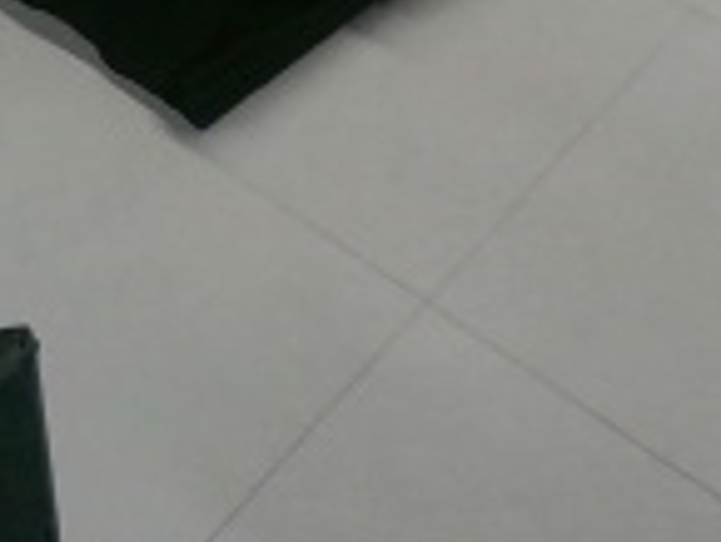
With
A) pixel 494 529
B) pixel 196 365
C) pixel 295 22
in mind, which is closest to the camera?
pixel 494 529

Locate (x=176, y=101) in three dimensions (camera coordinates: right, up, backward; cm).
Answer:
(-3.8, 3.6, -23.7)

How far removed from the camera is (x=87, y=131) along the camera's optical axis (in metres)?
0.242

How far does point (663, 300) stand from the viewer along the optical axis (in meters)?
0.198

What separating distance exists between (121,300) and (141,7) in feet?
0.249

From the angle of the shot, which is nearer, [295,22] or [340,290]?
[340,290]

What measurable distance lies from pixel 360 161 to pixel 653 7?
7.6 centimetres

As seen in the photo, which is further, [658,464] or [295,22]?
[295,22]

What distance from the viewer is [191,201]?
0.748 ft

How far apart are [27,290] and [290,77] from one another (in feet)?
0.236

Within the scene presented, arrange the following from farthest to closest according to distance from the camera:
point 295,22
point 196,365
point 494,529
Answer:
point 295,22, point 196,365, point 494,529

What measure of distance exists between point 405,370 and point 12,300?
0.080 m

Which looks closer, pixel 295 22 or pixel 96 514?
pixel 96 514

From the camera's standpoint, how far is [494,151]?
0.223m

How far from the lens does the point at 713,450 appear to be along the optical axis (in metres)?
0.181

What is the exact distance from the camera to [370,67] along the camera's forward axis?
0.789 ft

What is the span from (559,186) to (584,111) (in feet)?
0.066

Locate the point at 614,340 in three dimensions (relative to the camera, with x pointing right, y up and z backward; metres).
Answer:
(0.047, -0.013, -0.196)

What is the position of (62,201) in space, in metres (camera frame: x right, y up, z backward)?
(-0.061, 0.014, -0.233)

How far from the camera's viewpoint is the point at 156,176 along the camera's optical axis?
23.2 centimetres

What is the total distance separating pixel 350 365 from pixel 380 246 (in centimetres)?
2.7

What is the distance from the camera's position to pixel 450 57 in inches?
9.41

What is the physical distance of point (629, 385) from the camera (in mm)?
190
